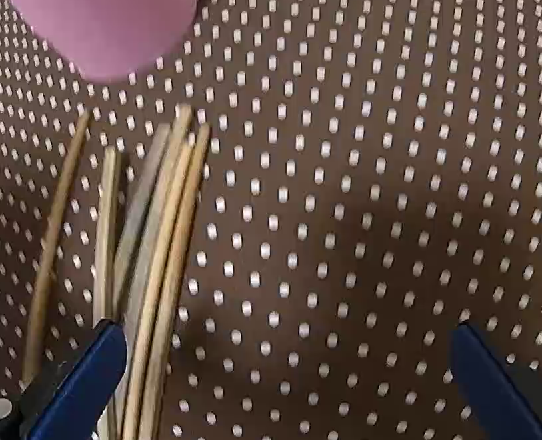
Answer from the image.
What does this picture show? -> Several thin wooden sticks lie on a brown surface with white dots, with part of a pink object at the top and dark blue gripper tips at the lower edges.
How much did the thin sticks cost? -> I can't tell their price from a photo.
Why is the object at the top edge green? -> It's pink, not green.
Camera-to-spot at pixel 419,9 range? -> 174 mm
